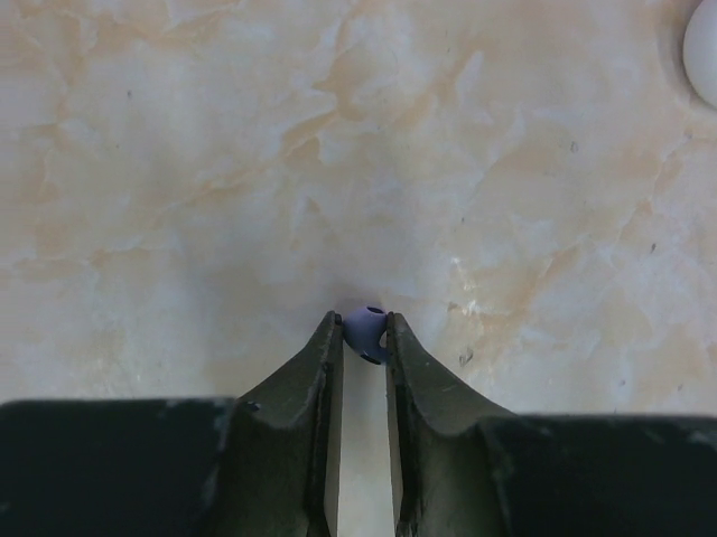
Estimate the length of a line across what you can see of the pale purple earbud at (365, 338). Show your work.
Physical size ≈ 1.6 cm
Edge pixels: (364, 307), (366, 358)
Size in pixels = √((366 - 364)² + (358 - 307)²) = 51 px
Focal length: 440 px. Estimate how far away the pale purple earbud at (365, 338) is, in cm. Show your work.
Depth = focal length · physical size / size in pixels = 440 · 1.6 / 51 = 13.8 cm
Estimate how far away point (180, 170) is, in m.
0.144
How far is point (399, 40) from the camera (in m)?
0.152
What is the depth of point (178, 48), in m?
0.143
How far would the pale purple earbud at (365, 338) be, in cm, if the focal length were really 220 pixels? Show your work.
Depth = focal length · physical size / size in pixels = 220 · 1.6 / 51 = 6.9 cm
